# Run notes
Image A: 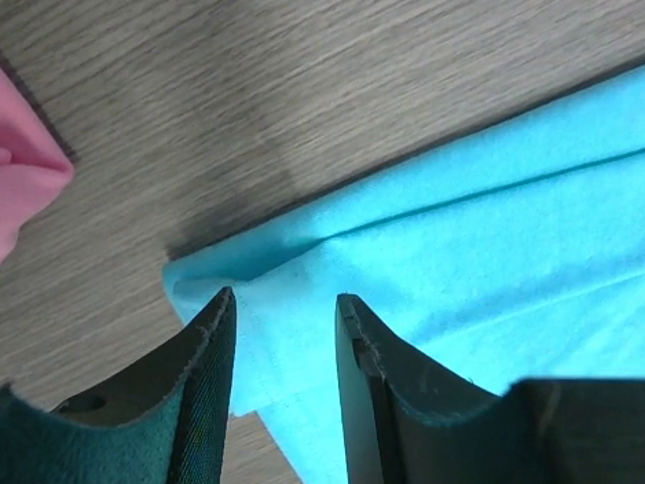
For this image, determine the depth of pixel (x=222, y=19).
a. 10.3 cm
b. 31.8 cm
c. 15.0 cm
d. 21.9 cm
c
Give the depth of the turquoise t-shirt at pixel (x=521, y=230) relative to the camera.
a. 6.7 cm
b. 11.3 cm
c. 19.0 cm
c
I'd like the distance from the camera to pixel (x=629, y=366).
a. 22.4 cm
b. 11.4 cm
a
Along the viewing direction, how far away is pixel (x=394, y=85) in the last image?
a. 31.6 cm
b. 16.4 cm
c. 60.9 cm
b
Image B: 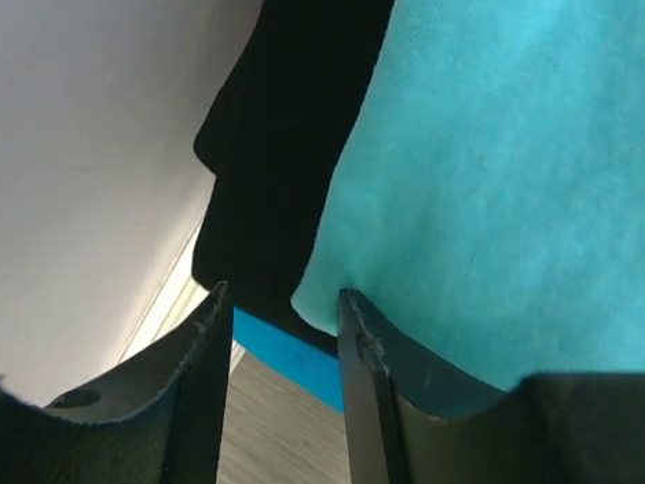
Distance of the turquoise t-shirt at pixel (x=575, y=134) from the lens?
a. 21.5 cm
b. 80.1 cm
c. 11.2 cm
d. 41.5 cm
c
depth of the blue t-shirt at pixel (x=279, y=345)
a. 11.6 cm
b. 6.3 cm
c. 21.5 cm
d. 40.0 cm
c
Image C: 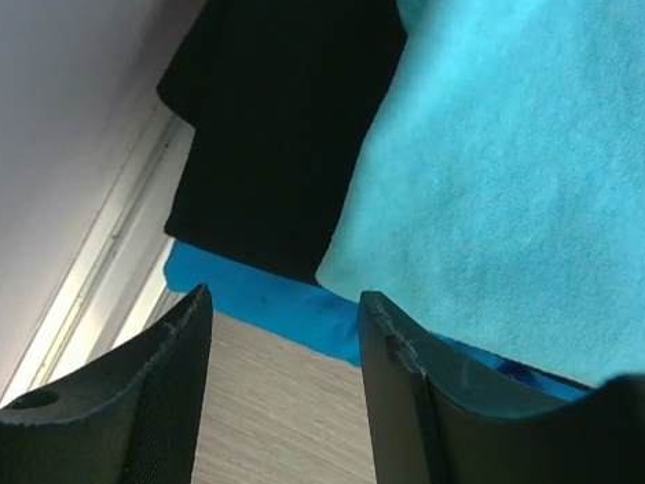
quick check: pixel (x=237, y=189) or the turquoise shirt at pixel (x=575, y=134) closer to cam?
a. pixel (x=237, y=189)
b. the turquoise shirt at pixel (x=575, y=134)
b
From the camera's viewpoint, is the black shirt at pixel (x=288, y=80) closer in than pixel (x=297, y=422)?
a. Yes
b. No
a
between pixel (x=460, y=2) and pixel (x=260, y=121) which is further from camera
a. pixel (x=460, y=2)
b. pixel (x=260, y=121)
b
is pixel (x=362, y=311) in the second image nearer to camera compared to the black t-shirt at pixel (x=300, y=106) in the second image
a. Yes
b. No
a
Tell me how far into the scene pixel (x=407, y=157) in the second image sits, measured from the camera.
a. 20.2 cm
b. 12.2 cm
b
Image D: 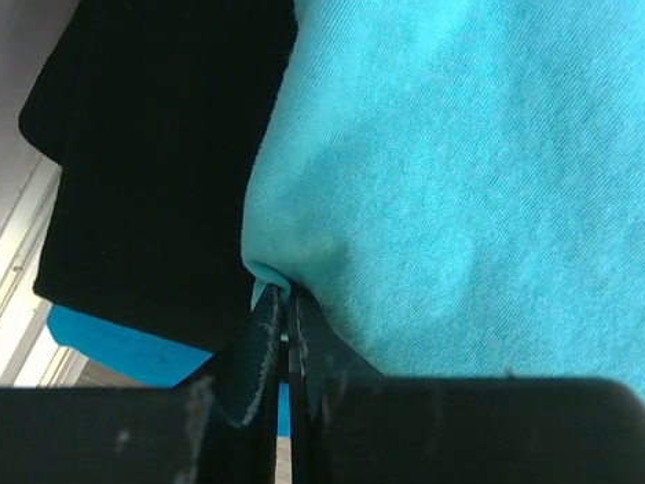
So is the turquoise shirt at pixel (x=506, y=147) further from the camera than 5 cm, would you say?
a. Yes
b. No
a
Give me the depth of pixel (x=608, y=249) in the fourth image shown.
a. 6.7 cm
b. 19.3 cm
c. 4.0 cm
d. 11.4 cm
d
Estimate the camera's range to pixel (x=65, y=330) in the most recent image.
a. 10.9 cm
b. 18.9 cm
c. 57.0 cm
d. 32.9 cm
b
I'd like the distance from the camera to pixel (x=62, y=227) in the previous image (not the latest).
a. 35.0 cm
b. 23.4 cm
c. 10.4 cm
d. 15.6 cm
b
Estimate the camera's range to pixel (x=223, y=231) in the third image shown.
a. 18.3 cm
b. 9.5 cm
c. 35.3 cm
a
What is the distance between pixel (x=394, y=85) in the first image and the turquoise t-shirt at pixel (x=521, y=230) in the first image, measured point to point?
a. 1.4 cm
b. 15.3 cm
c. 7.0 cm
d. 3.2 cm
c
